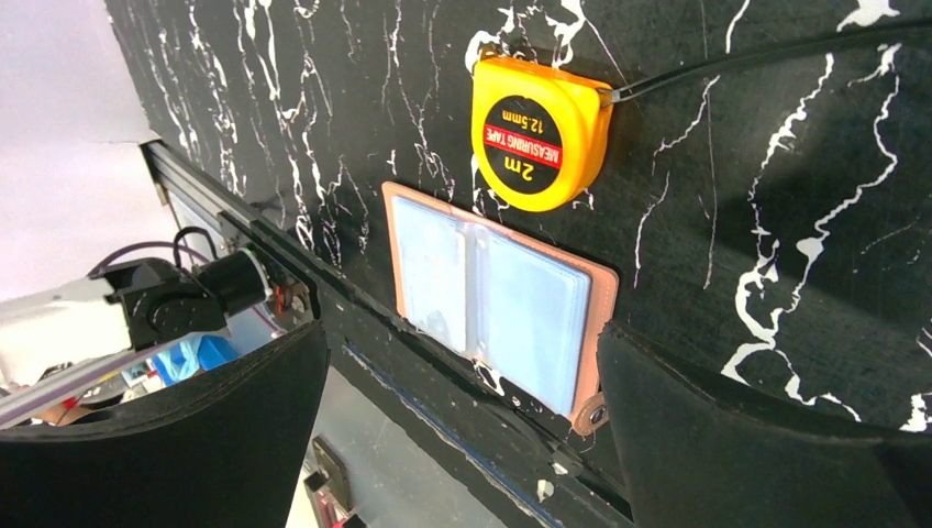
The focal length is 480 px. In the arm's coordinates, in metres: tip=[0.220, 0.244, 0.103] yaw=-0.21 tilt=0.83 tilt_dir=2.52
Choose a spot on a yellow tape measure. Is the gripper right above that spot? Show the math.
Yellow tape measure: at (542, 118)
Spot straight below the gripper: (608, 231)
Offset right in the image ≈ -0.025 m
Offset up in the image ≈ 0.048 m
Image right, in the arm's axes = (cos(yaw), sin(yaw)) = (cos(-0.21), sin(-0.21)) = (0.978, -0.208)
Image up, in the arm's axes = (-sin(yaw), cos(yaw)) = (0.208, 0.978)
Move = offset right × image right + offset up × image up = -0.025 × (0.978, -0.208) + 0.048 × (0.208, 0.978) = (-0.014, 0.052) m
Goal = tip + move = (0.220, 0.244) + (-0.014, 0.052) = (0.206, 0.296) m
Distance to move = √((-0.014)² + 0.052²) = 0.054 m
Lined up (within 0.02 m)? 0.054 ≥ 0.02, so no
